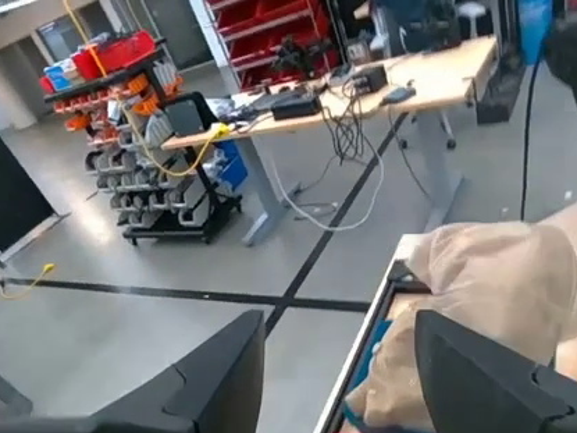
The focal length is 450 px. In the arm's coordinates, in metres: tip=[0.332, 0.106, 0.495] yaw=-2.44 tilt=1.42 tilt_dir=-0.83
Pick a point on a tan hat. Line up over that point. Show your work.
Tan hat: at (537, 283)
Where the gripper would land: below the image
Gap right in the image ≈ 0.128 m
Gap up in the image ≈ 0.209 m
Image right, in the arm's axes = (cos(yaw), sin(yaw)) = (cos(-2.44), sin(-2.44)) = (-0.764, -0.645)
Image up, in the arm's axes = (-sin(yaw), cos(yaw)) = (0.645, -0.764)
Move = gap right × image right + gap up × image up = 0.128 × (-0.764, -0.645) + 0.209 × (0.645, -0.764) = (0.037, -0.242) m
Target = tip + move = (0.332, 0.106) + (0.037, -0.242) = (0.369, -0.136) m
Distance to move = √(0.037² + (-0.242)²) = 0.245 m
Lined up already (within 0.02 m)? 0.245 ≥ 0.02, so no
